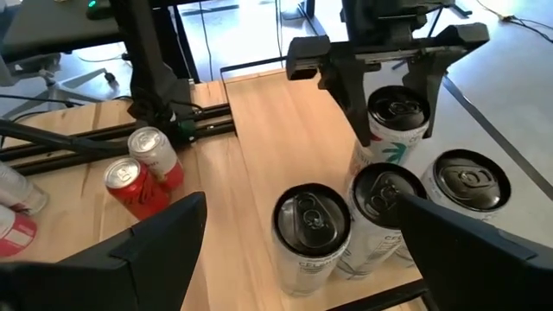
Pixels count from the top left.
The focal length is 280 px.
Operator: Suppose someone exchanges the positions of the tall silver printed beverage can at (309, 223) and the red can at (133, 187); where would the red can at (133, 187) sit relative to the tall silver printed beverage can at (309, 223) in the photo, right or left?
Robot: right
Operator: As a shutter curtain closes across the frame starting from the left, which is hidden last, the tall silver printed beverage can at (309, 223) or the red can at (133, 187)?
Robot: the tall silver printed beverage can
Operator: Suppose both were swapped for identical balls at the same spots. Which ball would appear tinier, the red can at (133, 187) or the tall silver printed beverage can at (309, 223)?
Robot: the red can
